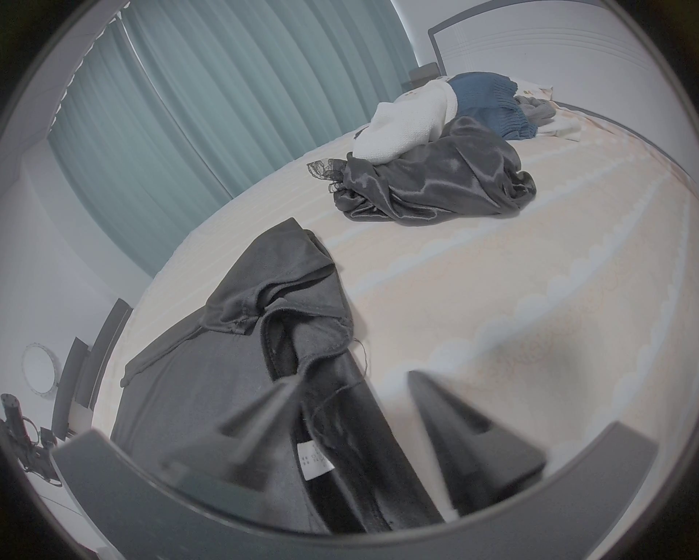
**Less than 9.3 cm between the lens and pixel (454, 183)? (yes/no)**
No.

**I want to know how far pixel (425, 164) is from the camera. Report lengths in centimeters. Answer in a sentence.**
The depth is 15 cm.

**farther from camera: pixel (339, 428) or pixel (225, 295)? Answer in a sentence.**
That's pixel (225, 295).

